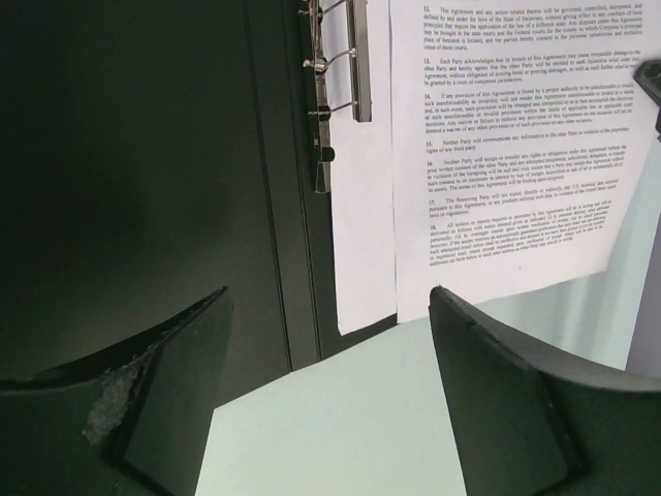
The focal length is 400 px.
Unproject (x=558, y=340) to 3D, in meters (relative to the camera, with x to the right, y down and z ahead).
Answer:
(0.261, 0.104, 0.466)

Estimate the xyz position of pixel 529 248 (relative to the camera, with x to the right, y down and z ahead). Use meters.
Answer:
(0.159, -0.002, 0.326)

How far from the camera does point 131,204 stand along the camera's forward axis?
0.17m

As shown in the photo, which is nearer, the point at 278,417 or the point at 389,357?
the point at 278,417

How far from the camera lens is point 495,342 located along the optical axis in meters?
0.09

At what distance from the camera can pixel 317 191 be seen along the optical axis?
0.23m

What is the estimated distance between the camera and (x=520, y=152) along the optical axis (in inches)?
11.49

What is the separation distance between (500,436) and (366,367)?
19.8cm

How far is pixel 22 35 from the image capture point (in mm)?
142

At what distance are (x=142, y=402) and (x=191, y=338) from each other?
1.12 inches

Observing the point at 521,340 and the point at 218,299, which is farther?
the point at 218,299

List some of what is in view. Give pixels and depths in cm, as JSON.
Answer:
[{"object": "printed sheet", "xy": [506, 135], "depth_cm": 28.4}, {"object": "clip", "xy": [362, 78], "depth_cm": 21.0}]

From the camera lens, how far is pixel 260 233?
0.695 feet

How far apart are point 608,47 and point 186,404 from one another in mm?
344

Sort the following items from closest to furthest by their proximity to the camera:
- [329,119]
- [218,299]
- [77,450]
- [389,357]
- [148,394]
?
[77,450] < [148,394] < [218,299] < [329,119] < [389,357]

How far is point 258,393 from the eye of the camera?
0.23 m

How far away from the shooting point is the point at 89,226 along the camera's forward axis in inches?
6.46

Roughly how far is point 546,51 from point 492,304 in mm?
206
